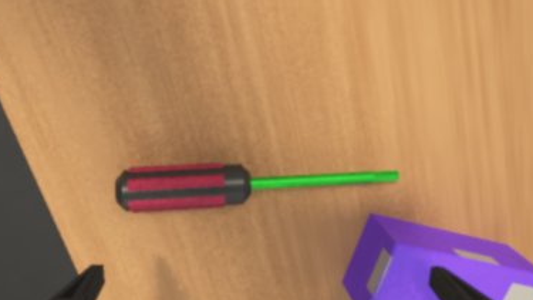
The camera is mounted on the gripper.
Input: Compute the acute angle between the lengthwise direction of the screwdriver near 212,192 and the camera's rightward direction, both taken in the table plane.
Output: 0 deg
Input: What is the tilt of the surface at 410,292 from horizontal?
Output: 0 deg
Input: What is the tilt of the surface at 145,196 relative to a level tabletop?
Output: 8 deg
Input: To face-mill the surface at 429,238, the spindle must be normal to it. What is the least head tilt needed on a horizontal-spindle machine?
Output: 0 deg
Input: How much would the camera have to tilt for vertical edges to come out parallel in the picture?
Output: 69 deg
